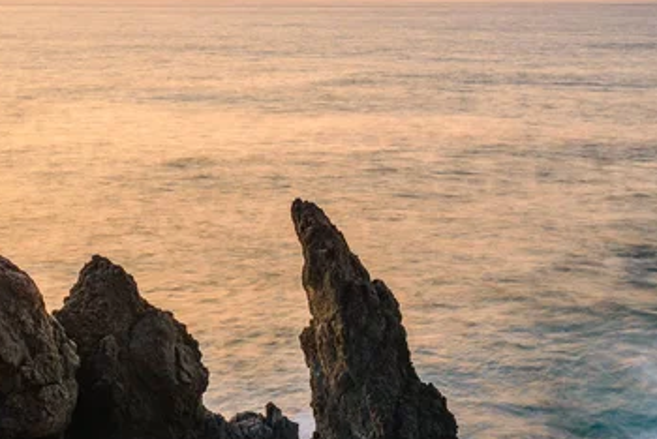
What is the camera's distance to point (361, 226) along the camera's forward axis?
51789 mm

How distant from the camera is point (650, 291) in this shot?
137ft

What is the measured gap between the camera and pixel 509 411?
3070 centimetres

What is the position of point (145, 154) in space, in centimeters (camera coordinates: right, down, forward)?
(-1086, -384, 6971)

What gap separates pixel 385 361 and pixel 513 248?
1332 inches

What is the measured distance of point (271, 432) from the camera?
13.5 m

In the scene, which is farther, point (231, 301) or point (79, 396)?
point (231, 301)

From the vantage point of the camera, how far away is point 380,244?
4855cm

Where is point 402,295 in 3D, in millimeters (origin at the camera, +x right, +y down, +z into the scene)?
(2601, 2670, 41295)

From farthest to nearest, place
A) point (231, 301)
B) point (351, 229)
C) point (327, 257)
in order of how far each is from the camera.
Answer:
point (351, 229), point (231, 301), point (327, 257)

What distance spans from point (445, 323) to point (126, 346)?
26253 millimetres

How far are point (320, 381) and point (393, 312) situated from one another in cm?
158

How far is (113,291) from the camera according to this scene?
42.9 ft

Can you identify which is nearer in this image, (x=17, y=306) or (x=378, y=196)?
(x=17, y=306)

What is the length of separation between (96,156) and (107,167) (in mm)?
4013

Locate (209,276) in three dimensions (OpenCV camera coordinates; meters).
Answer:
(-4.41, 2.12, 43.37)

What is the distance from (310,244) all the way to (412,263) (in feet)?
98.9

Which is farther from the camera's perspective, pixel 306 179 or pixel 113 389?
pixel 306 179

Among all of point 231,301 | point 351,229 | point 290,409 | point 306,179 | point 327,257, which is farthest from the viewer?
point 306,179

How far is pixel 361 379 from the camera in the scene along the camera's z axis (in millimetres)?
15603

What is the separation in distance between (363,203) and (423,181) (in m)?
7.32

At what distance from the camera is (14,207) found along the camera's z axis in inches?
2108

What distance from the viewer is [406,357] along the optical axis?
52.4ft
